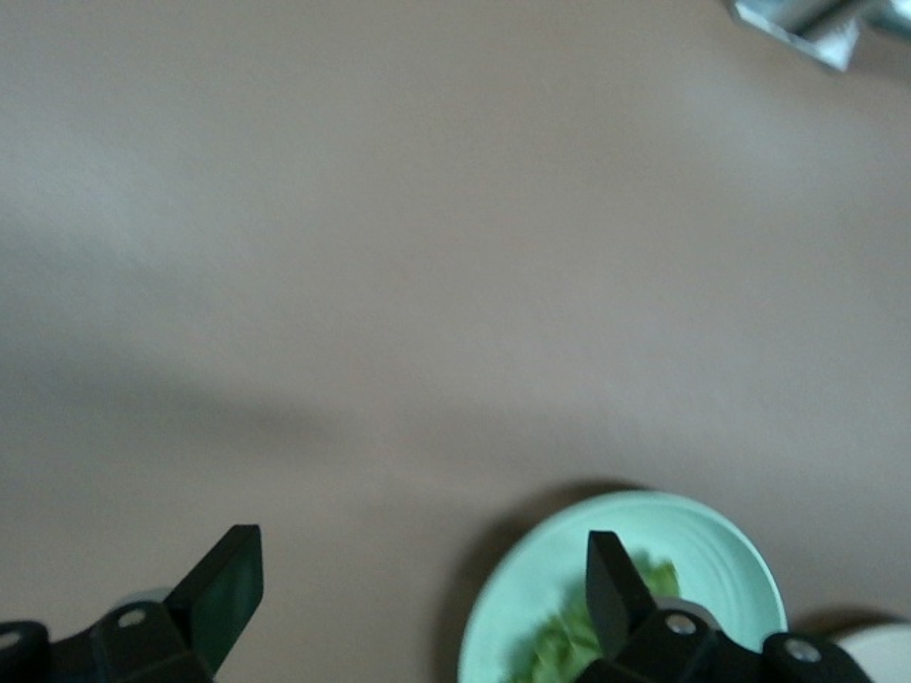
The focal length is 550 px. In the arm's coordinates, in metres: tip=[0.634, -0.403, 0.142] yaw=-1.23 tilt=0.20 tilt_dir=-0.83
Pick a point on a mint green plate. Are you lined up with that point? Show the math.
Mint green plate: at (722, 572)
Spot straight below the gripper: (395, 457)
Error right in the picture ≈ 0.192 m
Error up in the picture ≈ -0.078 m
Picture right, in the arm's axes = (cos(yaw), sin(yaw)) = (cos(-1.23), sin(-1.23)) = (0.334, -0.942)
Picture up, in the arm's axes = (-sin(yaw), cos(yaw)) = (0.942, 0.334)
Move = error right × picture right + error up × picture up = 0.192 × (0.334, -0.942) + (-0.078) × (0.942, 0.334) = (-0.009, -0.207) m
Goal = tip + move = (0.634, -0.403) + (-0.009, -0.207) = (0.625, -0.610) m
Length of the move = √((-0.009)² + (-0.207)²) = 0.207 m
Lined up (within 0.02 m)? 0.207 ≥ 0.02, so no
